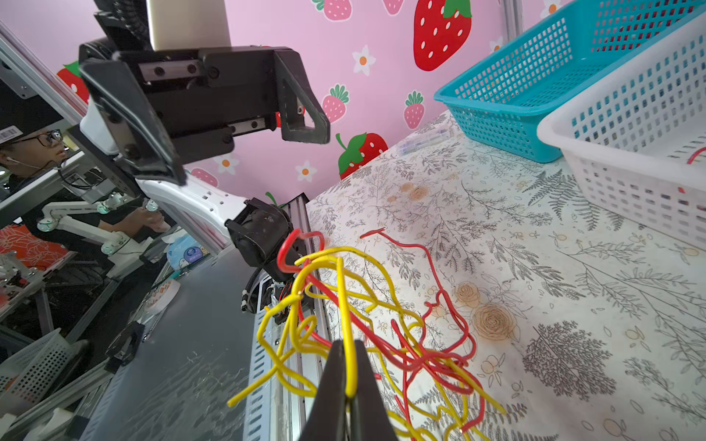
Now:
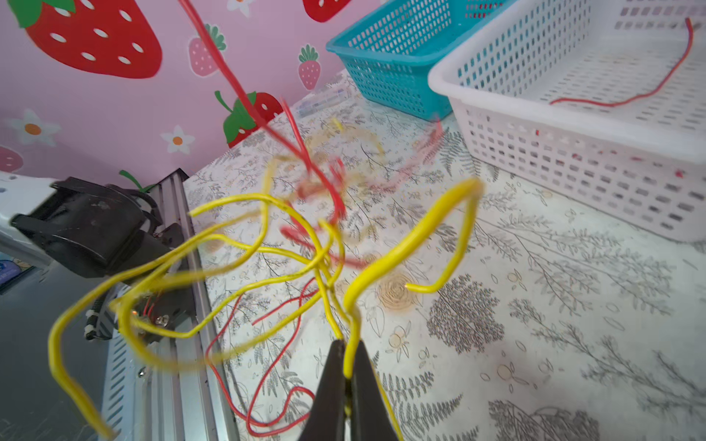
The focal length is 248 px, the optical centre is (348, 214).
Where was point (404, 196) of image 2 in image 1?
[505, 234]
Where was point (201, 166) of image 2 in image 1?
[319, 192]
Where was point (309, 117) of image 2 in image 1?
[411, 154]
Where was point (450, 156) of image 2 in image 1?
[562, 199]
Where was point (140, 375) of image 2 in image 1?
[276, 343]
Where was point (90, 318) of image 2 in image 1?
[244, 295]
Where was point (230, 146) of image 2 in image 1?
[341, 176]
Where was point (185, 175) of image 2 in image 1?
[307, 199]
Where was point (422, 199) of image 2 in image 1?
[525, 239]
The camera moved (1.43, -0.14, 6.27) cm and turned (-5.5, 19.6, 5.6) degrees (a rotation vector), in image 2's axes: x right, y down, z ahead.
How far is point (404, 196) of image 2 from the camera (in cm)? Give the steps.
In image 1: (505, 234)
Lens distortion: small
With the camera's turn undone = (505, 234) rotated by (5.5, -19.6, -5.6) degrees = (404, 199)
Shift in y = 199 − 196 = 3 px, too small to triangulate
Depth by eye ≈ 31.0 cm
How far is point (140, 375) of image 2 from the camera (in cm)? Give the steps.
In image 1: (276, 343)
Lens distortion: small, but non-square pixels can throw off triangulation
Depth by eye ≈ 27.0 cm
